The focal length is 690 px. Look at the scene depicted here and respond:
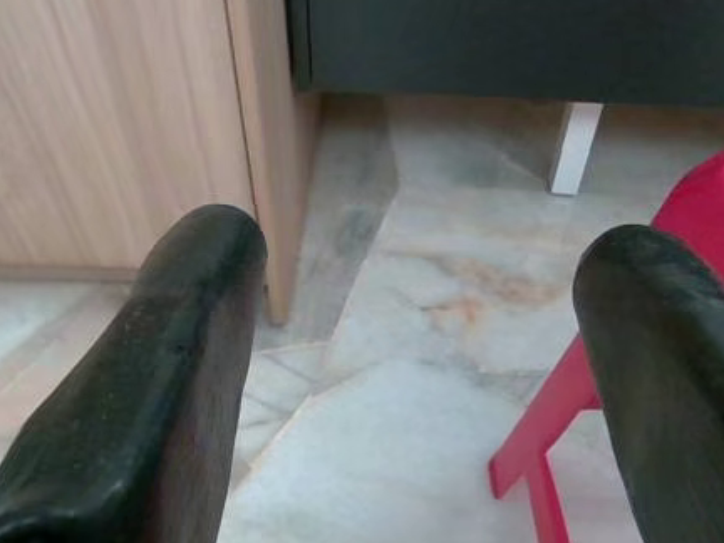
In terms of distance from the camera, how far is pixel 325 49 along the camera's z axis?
0.721 metres

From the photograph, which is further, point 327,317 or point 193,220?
point 327,317

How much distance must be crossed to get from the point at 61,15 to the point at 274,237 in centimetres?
28.4

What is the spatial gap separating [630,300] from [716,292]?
1.1cm

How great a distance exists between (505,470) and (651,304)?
1.989ft

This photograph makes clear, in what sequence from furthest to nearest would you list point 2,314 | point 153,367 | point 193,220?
point 2,314 → point 193,220 → point 153,367

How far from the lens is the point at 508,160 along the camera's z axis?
3.399ft

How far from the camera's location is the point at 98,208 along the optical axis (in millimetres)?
686

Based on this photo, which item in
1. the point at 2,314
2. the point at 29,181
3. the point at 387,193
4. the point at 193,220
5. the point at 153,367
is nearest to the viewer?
the point at 153,367

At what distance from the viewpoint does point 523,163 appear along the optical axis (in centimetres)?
103.0

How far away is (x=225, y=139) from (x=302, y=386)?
293 mm

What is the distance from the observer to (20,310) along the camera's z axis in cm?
82.5

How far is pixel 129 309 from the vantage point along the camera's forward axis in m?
0.075

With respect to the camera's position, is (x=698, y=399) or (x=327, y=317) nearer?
(x=698, y=399)

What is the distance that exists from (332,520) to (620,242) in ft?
2.043

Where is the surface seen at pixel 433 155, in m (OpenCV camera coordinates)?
(0.110, -0.180, 1.039)

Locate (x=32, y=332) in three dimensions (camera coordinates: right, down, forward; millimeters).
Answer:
(-383, 70, 805)

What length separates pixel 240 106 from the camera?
58.5 cm

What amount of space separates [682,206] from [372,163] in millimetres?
690

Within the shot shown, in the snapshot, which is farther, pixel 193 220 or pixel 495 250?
pixel 495 250

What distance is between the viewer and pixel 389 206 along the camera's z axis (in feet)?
3.150

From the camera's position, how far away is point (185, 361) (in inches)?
2.64

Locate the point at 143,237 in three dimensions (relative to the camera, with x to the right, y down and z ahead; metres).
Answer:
(-0.228, -0.037, 0.716)
